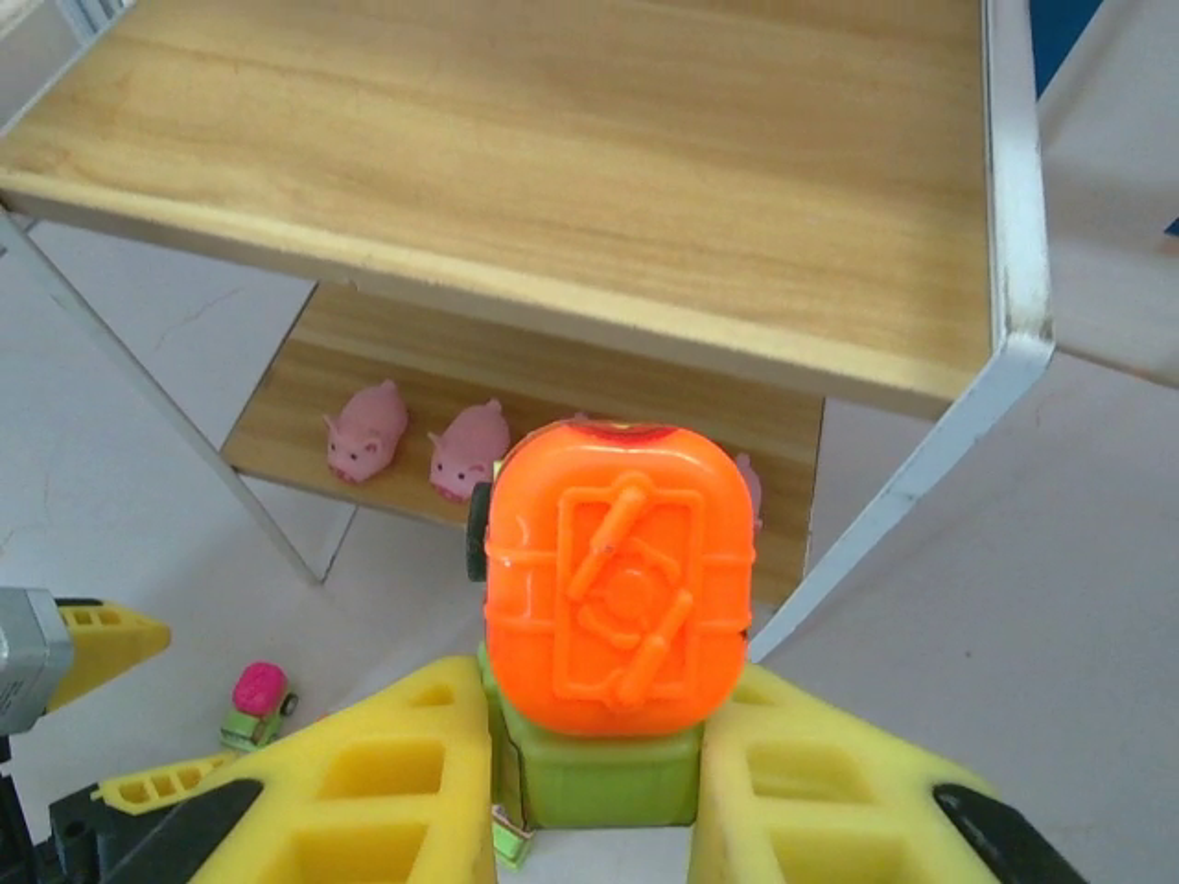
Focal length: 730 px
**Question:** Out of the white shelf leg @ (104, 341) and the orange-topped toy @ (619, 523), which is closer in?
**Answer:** orange-topped toy

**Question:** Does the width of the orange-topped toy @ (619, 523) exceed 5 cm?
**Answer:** nope

